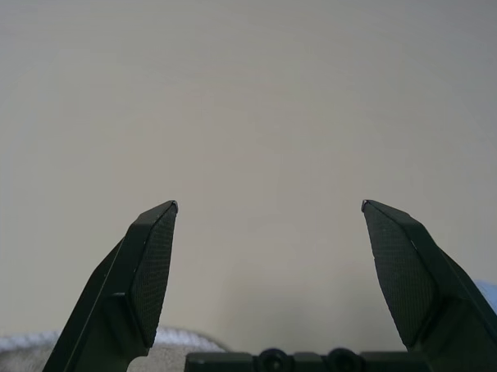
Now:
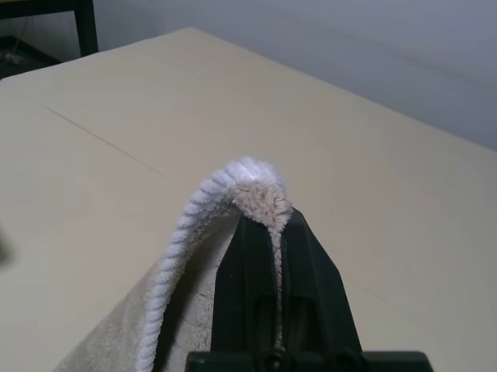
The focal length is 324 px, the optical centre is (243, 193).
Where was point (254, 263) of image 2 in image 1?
on the gripper
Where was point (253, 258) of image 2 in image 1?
on the gripper
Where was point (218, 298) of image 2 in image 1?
on the gripper
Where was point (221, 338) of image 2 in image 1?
on the gripper
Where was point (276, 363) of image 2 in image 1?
on the gripper
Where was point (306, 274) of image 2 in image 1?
on the gripper
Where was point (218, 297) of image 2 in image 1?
on the gripper
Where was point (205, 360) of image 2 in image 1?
on the gripper
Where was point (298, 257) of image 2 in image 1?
on the gripper
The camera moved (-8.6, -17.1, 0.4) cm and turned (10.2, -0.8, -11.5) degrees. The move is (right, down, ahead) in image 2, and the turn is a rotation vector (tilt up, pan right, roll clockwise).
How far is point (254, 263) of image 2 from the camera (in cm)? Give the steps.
Match in image 1: it moves with the camera, so can't triangulate
Depth ≈ 9.2 cm
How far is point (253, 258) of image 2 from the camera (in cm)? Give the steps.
Match in image 1: it moves with the camera, so can't triangulate
Depth ≈ 9.4 cm
